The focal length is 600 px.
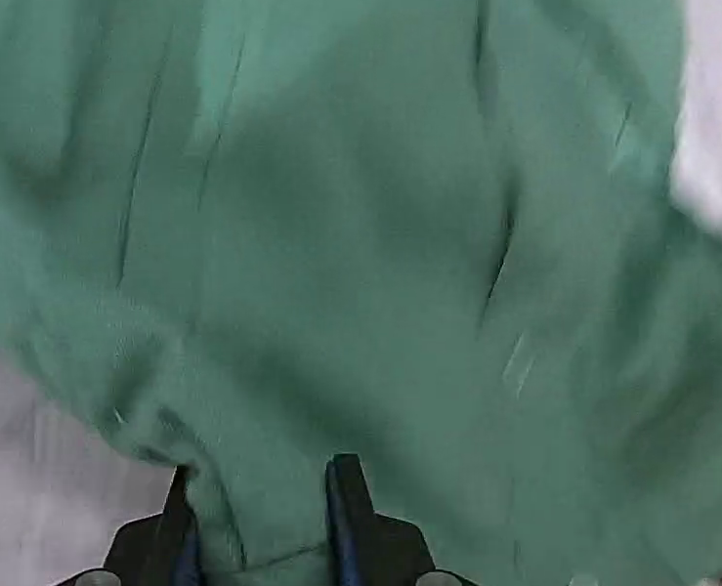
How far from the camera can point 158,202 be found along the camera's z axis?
0.15 metres

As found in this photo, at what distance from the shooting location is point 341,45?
0.17 metres

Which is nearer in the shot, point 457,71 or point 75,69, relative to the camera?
point 75,69

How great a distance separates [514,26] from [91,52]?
0.15 m

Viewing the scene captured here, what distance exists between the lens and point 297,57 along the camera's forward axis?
164 mm

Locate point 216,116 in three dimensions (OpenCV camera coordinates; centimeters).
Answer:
(-3.9, -4.9, 15.8)

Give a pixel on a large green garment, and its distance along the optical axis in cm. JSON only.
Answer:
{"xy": [314, 139], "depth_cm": 16.9}

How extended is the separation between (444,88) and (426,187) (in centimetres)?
3.5

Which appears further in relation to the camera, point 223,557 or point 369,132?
point 369,132

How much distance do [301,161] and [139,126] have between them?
0.05 metres

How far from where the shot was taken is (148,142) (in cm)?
15.1

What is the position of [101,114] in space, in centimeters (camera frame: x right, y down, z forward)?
(-6.8, -4.8, 14.4)

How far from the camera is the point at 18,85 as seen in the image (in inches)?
5.26

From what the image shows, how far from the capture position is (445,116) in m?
0.19

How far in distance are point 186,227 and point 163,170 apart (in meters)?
0.02

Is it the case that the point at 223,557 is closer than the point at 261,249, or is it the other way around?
the point at 223,557

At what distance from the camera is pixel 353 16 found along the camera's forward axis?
173 mm

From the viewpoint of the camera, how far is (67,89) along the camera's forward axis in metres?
0.14
